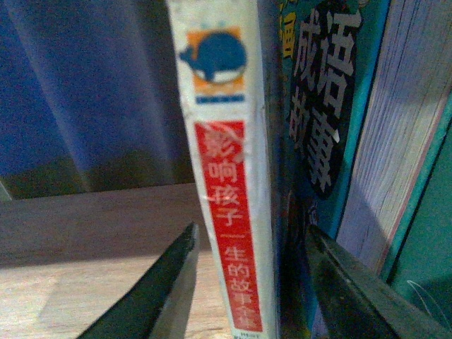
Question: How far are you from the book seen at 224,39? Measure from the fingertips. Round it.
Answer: 7 cm

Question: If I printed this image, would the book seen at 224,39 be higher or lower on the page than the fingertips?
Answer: higher

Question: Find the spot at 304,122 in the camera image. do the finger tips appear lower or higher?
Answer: lower

